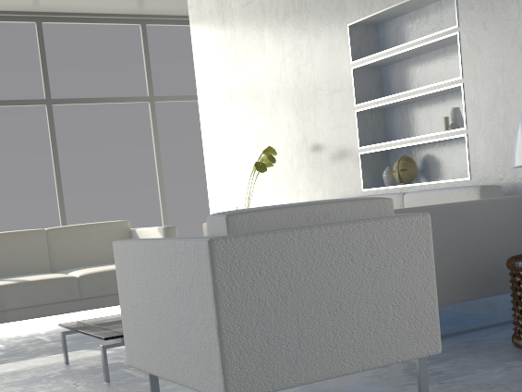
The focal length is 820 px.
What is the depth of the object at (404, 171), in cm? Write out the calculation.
Endpoints: (405, 154), (405, 184)
Real size ~ 17.1 cm
Apparent size = 184 - 154 = 30 px
Distance from the camera = focal length * real size / apparent size = 820 * 17.1 / 30 = 467.4 cm
